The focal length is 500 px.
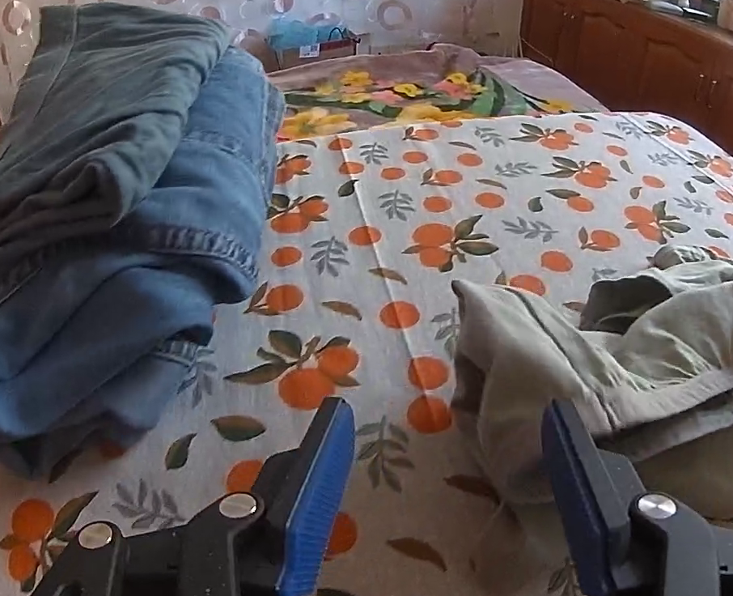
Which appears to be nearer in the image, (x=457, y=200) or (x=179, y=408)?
(x=179, y=408)

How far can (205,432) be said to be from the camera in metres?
0.220

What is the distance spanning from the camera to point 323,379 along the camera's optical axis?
0.783ft

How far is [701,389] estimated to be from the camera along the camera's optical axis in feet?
0.535

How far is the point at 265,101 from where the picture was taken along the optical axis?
29.0cm

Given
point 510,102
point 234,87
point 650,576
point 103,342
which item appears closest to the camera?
point 650,576

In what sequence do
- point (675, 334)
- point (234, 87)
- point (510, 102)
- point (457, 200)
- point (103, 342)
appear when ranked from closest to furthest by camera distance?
1. point (103, 342)
2. point (675, 334)
3. point (234, 87)
4. point (457, 200)
5. point (510, 102)

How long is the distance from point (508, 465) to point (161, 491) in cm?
14.8

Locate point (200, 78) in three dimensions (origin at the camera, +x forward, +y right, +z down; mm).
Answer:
(237, -91, -113)

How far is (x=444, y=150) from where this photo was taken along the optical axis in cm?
40.1

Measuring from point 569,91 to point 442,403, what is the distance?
1.285 m

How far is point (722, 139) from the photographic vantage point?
1208 millimetres

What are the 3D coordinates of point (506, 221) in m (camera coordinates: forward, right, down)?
(0.326, 0.094, -0.052)

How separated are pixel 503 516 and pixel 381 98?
110.4cm

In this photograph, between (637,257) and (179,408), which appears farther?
(637,257)

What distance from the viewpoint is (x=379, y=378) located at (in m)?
0.238

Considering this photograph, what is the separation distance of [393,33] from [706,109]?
4.214ft

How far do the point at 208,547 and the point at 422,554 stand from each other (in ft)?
0.422

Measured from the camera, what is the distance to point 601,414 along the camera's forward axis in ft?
0.493

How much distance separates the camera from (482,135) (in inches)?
16.49

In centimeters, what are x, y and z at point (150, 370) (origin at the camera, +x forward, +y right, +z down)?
(20.7, -9.7, 3.2)

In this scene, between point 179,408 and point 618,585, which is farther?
point 179,408

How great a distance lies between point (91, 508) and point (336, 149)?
0.322m
